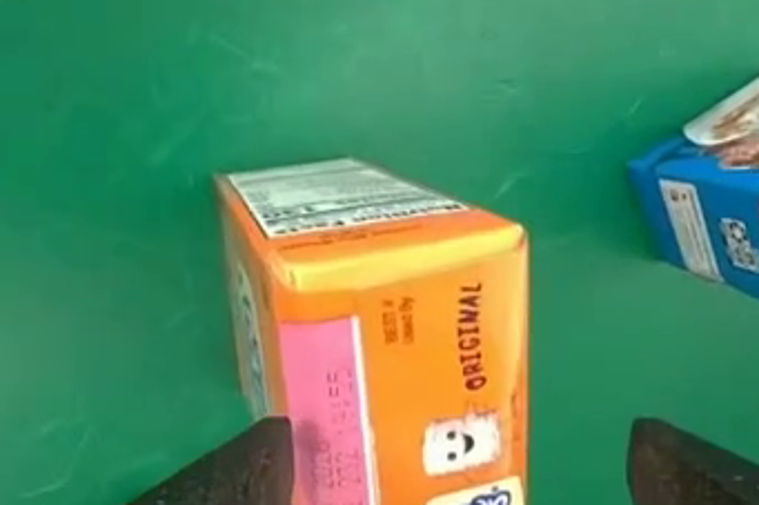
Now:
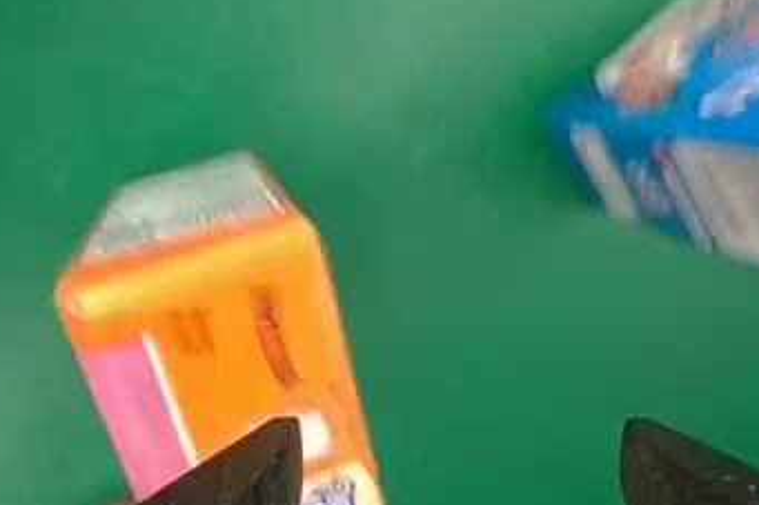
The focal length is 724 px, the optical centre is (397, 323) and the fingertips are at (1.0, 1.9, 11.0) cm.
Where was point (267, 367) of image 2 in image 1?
[459, 367]
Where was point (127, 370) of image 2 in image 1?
[328, 349]
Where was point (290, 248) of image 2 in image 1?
[504, 249]
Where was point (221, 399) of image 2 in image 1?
[408, 392]
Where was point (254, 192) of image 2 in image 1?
[421, 194]
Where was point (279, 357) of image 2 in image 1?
[471, 358]
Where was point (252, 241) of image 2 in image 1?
[467, 238]
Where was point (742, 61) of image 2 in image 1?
out of view
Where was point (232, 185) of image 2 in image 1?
[381, 186]
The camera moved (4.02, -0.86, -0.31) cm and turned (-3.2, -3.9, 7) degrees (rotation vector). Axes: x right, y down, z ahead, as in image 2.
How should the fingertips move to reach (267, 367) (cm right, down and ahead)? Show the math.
Match in image 1: (459, 367)
Lens distortion: small
With the camera's turn undone = (459, 367) rotated by (3.2, 3.9, -7) degrees = (511, 316)
Shift in x = 511 - 267 = 244 px
Pixels from centre = 511 - 397 = 114 px
Depth = (focal length * move right - pixels from centre * move ahead) / shift = (724 * 4.02 - 114 * (-0.31)) / 244 = (2910.48 - (-35.34)) / 244 = 2945.82 / 244 = 12.1 cm
Right of the camera = (x - centre x) * depth / focal length = (267 - 397) * 12.1 / 724 = -2.2 cm
Down from the camera = (y - centre y) * depth / focal length = (367 - 323) * 12.1 / 724 = 0.7 cm
From the fingertips = (right, down, depth) - fingertips = (-2.2, 0.7, 12.1) - (1.0, 1.9, 11.0) = (-3.2, -1.2, 1.1) cm
Between the fingers? maybe
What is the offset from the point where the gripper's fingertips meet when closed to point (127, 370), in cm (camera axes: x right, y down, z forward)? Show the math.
Match in image 1: (328, 349)
Lens distortion: small
With the camera's turn undone = (328, 349) rotated by (3.2, 3.9, -7) degrees = (379, 314)
Shift in x = 379 - 127 = 252 px
Pixels from centre = 379 - 397 = -18 px
Depth = (focal length * move right - pixels from centre * move ahead) / shift = (724 * 4.02 - (-18) * (-0.31)) / 252 = (2910.48 - 5.58) / 252 = 2904.9 / 252 = 11.5 cm
Right of the camera = (x - centre x) * depth / focal length = (127 - 397) * 11.5 / 724 = -4.3 cm
Down from the camera = (y - centre y) * depth / focal length = (370 - 323) * 11.5 / 724 = 0.7 cm
From the fingertips = (right, down, depth) - fingertips = (-4.3, 0.7, 11.5) - (1.0, 1.9, 11.0) = (-5.3, -1.2, 0.5) cm
Between the fingers? no
